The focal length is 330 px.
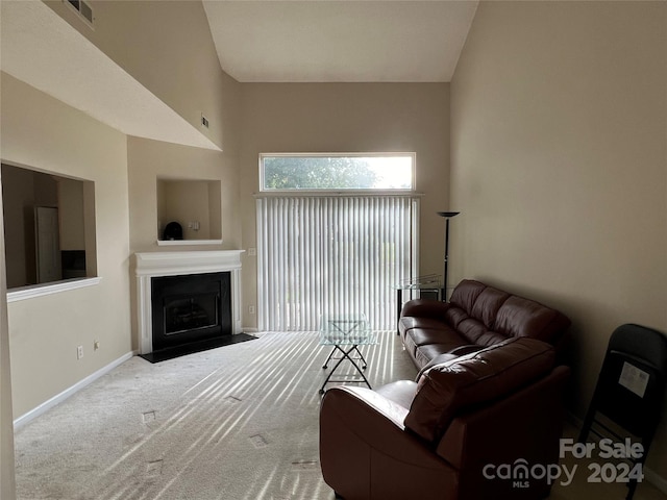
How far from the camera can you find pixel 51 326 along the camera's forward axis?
2.92 m

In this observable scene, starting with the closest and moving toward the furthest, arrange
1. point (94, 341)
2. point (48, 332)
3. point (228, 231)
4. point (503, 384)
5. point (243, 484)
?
point (503, 384)
point (243, 484)
point (48, 332)
point (94, 341)
point (228, 231)

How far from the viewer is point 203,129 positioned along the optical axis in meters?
3.98

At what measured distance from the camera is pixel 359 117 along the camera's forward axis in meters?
5.02

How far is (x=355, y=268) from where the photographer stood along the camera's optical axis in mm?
5047

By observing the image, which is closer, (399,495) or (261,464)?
(399,495)

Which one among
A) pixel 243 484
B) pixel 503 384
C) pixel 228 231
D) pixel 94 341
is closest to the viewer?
pixel 503 384

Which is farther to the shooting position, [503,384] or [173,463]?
[173,463]

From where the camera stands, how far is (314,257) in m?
5.04

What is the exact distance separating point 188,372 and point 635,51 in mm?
4456

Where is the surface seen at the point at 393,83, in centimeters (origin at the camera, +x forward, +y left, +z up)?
(500, -90, 250)

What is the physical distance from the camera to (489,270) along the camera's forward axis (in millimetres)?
3908

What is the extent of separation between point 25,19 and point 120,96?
1.04 m

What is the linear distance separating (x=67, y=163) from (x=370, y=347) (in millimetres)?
3808

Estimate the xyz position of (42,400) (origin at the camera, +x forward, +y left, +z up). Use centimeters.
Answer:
(280, 245, -127)

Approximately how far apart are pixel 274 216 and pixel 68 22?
327cm

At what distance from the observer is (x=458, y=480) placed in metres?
1.27

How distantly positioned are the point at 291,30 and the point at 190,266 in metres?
3.35

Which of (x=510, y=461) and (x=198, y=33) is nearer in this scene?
(x=510, y=461)

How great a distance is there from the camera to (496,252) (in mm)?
3713

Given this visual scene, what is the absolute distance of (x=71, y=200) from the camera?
3.54 m

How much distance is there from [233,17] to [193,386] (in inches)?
170

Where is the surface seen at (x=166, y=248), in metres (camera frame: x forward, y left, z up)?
(4.37, 2.20, 0.02)
